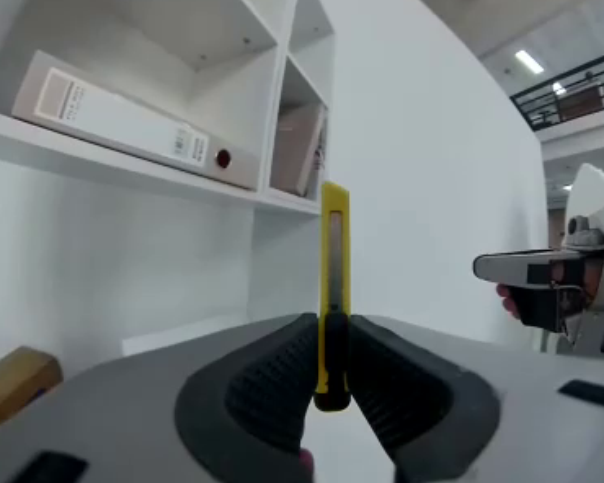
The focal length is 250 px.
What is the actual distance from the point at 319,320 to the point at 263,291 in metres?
0.689

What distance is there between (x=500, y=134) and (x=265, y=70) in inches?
63.13

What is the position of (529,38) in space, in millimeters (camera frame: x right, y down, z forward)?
(4280, -3662, 2478)

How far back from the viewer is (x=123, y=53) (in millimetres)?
334

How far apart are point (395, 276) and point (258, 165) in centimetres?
65.5

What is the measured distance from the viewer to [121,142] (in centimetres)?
20.1

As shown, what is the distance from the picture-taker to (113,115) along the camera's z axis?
0.606ft

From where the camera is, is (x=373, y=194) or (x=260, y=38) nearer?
(x=260, y=38)

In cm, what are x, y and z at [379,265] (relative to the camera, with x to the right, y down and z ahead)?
(26.0, 8.5, 81.6)

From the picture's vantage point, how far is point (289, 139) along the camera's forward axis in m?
0.579

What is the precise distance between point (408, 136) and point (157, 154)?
3.017 feet

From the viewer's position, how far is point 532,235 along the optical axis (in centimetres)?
136.3

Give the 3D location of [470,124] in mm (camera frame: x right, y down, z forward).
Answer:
(925, -614, 1062)

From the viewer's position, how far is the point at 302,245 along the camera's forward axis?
2.346ft

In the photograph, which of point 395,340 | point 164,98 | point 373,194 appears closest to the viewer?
point 395,340

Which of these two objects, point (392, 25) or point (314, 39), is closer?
point (314, 39)

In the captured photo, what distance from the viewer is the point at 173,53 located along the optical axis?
1.368ft

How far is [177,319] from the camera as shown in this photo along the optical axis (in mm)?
633

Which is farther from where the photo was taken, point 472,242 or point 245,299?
point 472,242

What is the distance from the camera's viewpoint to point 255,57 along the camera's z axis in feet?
1.364

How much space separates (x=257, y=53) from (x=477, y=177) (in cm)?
119.8

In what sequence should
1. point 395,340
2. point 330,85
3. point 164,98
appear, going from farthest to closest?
point 330,85, point 164,98, point 395,340

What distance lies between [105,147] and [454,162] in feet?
4.042
